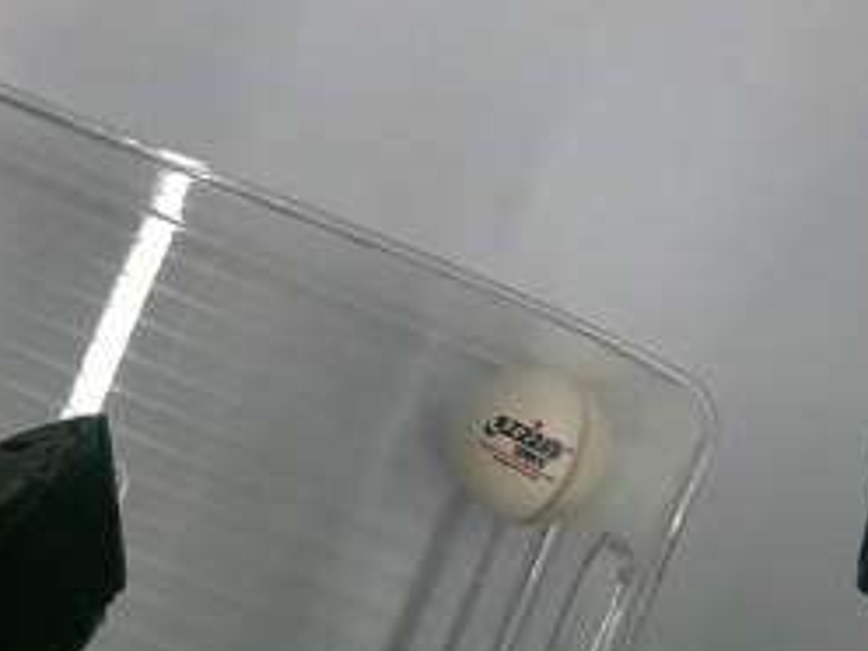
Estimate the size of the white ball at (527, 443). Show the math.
Physical size ≈ 3.7 cm
Edge pixels: (462, 411), (599, 480)
Size in pixels = √((599 - 462)² + (480 - 411)²) = 153 px
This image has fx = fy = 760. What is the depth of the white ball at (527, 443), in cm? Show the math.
Distance = focal length × physical size / size in pixels = 760 × 3.7 / 153 = 18.4 cm
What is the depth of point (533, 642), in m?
0.229
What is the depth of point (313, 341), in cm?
22.3
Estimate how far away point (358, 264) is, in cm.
22.4
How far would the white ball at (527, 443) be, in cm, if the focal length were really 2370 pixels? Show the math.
Distance = focal length × physical size / size in pixels = 2370 × 3.7 / 153 = 57.3 cm
